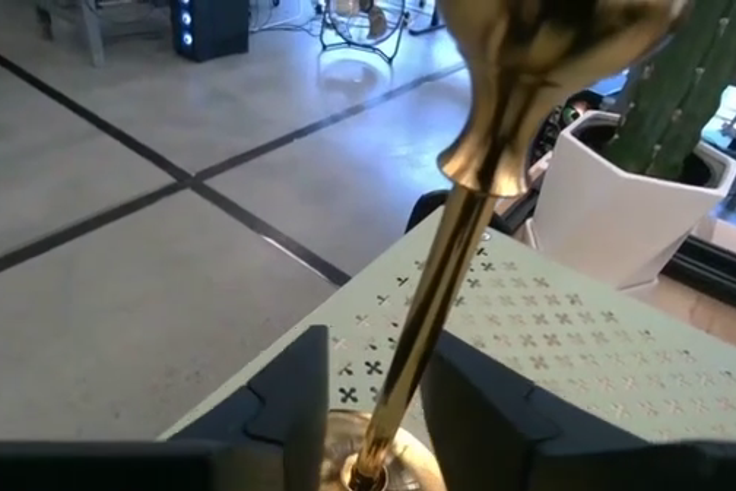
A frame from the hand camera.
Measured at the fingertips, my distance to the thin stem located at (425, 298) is 3.6 centimetres.
